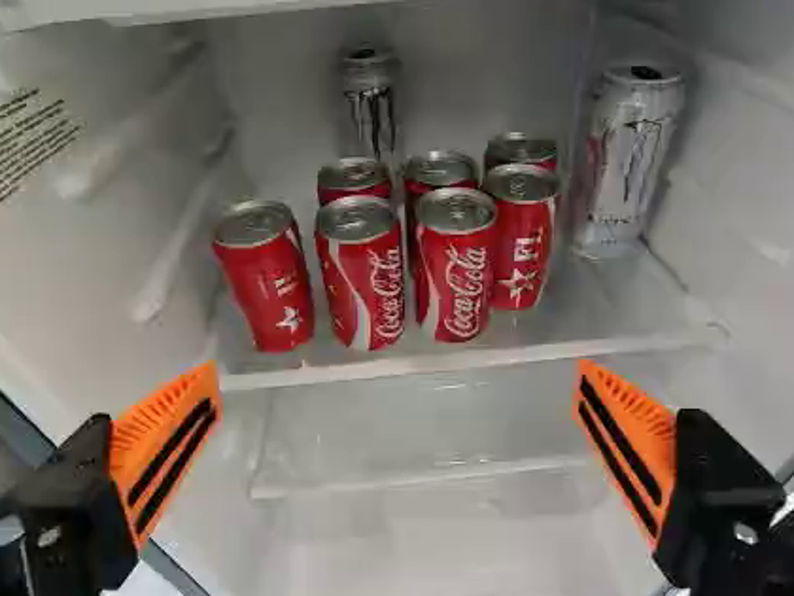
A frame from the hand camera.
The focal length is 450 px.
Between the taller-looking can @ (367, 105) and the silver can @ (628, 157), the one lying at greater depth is the taller-looking can.
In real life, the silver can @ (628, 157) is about 0.155 m long.
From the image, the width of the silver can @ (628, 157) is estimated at 0.055 m.
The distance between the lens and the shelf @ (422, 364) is 0.330 m.
